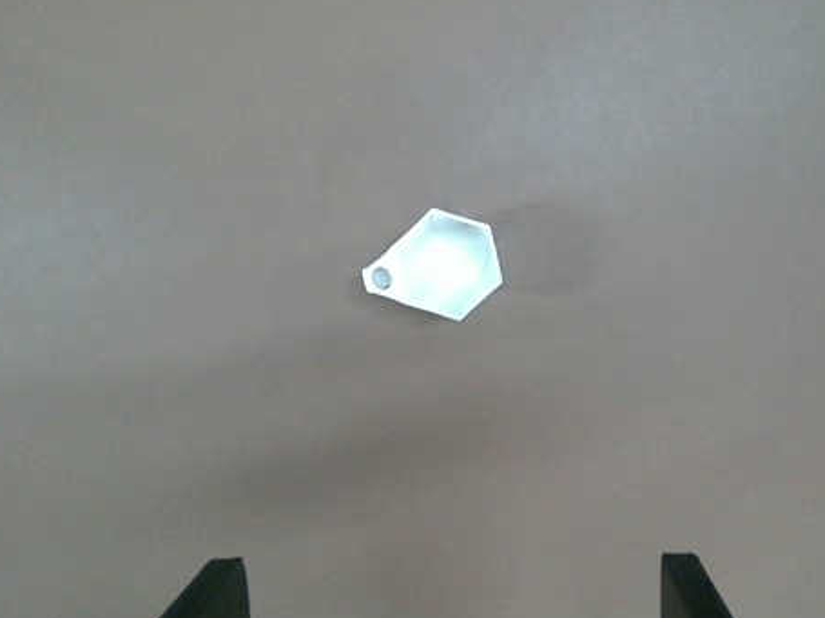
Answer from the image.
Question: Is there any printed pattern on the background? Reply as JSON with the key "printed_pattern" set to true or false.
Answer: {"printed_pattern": false}

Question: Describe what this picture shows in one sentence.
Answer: A small, pale white angular object with a round hole at its narrow end lies on a grey-brown surface, with two dark gripper tips at the bottom edge.

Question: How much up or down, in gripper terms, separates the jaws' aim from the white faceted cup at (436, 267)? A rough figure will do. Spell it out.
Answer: Forty-seven millimetres up.

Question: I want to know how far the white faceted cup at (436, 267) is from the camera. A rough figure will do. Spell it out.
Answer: Five hundred ninety-nine millimetres.

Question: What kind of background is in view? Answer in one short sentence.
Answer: It is a smooth, grey-brown flat surface.

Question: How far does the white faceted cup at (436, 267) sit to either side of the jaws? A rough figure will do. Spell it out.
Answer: Forty-one millimetres left.

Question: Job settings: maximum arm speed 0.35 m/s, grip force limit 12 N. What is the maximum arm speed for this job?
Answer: 0.35 m/s

